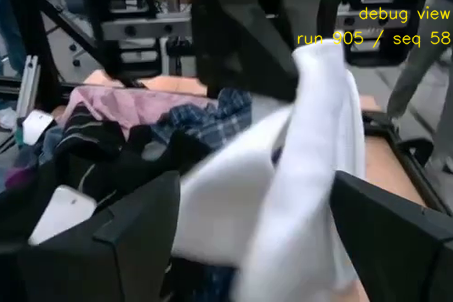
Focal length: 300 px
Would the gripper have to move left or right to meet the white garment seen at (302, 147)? right
